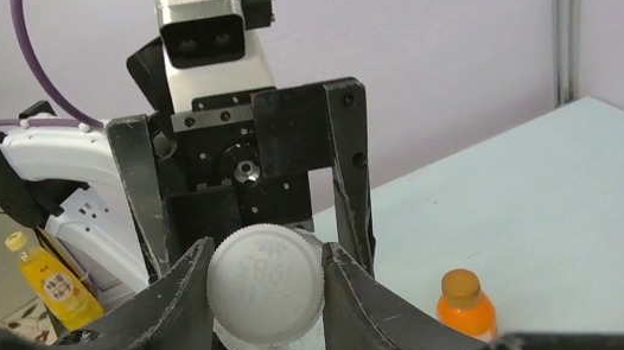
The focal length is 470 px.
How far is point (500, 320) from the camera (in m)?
0.578
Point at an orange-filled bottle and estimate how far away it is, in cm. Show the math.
Position in the image: (466, 311)
Endpoints: (439, 298), (495, 308)
Size in pixels = √((495 - 439)² + (308 - 298)²) = 57 px
Real size ≈ 6.1 cm
Depth = focal length × real size / size in pixels = 470 × 6.1 / 57 = 50.3 cm
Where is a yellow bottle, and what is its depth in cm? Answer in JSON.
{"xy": [57, 280], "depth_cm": 77.1}
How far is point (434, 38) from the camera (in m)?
0.805
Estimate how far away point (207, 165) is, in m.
0.278
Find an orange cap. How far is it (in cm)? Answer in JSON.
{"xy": [460, 285], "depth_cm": 50.2}
